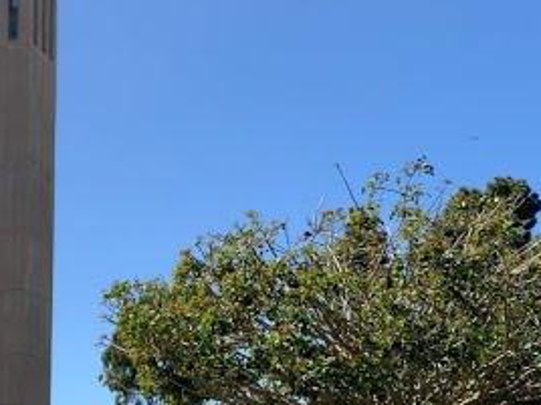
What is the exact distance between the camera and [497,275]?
56.1 feet

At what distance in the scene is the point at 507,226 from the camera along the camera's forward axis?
17.4 meters

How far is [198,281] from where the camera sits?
17.7 metres

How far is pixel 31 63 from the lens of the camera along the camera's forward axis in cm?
6960

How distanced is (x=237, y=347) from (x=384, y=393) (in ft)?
8.38

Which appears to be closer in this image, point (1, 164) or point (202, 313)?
point (202, 313)

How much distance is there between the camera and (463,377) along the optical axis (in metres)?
16.8

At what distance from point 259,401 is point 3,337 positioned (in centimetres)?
5197

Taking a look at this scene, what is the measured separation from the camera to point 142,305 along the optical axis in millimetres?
17767

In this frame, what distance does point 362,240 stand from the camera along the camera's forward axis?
18.1 m

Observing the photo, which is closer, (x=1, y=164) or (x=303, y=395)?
(x=303, y=395)

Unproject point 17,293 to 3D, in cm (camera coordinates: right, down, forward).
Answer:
(-1713, 614, 6667)

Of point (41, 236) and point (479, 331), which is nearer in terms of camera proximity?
point (479, 331)

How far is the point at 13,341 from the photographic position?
6633 cm

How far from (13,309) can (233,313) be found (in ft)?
173

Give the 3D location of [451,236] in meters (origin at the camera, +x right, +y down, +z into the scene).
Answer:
(3.20, 0.62, 18.51)

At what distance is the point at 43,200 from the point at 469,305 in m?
57.0

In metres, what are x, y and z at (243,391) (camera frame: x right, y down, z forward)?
(-0.48, 3.35, 17.69)

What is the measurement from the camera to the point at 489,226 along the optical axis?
57.5 ft

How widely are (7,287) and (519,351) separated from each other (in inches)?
2159

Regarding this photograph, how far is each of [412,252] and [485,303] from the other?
1.49 m
